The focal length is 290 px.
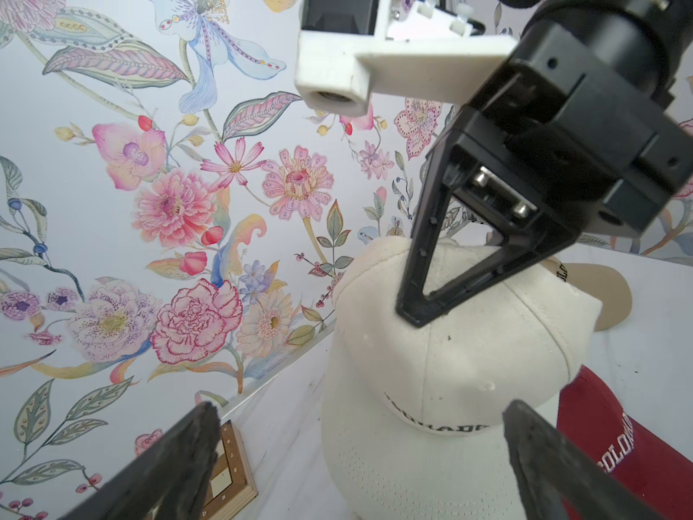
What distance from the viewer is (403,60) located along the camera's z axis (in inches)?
4.12

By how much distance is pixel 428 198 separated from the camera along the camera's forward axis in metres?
0.120

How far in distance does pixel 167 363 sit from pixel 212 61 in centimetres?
46.8

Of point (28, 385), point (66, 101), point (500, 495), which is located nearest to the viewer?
point (500, 495)

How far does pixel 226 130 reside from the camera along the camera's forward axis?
1.609 ft

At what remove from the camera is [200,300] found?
52.8cm

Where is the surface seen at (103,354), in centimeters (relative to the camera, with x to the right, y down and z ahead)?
(-36.9, 13.5, 47.1)

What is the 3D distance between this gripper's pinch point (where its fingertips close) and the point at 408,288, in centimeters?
5.6

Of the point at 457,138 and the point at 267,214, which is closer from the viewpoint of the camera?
the point at 457,138

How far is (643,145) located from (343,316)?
14.1 cm

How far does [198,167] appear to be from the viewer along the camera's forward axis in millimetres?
480

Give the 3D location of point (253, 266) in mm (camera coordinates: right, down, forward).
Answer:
(-175, 11, 565)

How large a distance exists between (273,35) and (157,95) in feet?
0.694

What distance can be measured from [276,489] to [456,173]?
1.527ft

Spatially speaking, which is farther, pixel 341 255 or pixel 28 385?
pixel 341 255

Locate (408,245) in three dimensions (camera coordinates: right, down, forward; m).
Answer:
(0.032, -0.007, 0.147)

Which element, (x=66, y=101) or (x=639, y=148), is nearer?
(x=639, y=148)

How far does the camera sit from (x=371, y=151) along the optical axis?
26.03 inches

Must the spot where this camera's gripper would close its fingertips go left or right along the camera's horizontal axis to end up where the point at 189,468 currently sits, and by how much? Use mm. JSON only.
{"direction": "left", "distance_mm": 49}

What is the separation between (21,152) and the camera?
0.379 m

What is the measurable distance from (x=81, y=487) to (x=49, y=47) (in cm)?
59.6

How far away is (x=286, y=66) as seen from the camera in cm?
52.0

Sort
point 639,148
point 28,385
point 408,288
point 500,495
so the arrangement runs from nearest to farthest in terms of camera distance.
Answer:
1. point 639,148
2. point 408,288
3. point 500,495
4. point 28,385

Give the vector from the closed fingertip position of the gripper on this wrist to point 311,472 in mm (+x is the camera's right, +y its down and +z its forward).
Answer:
(-54, 228, 319)

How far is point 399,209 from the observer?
749 mm

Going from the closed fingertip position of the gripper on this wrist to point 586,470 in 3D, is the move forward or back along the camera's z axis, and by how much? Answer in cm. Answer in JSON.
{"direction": "back", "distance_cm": 3.3}

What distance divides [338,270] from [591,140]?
1.988ft
